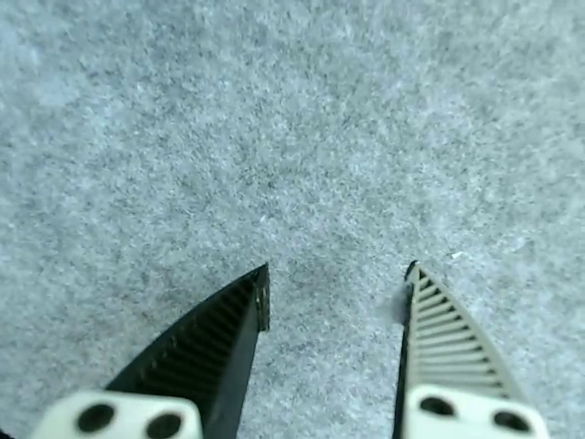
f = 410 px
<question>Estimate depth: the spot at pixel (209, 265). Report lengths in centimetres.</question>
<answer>14.1</answer>
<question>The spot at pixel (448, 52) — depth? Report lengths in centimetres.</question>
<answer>11.2</answer>
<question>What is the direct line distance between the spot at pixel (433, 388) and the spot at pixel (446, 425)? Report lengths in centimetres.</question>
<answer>0.9</answer>
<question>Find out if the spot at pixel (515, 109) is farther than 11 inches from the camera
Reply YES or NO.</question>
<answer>NO.</answer>
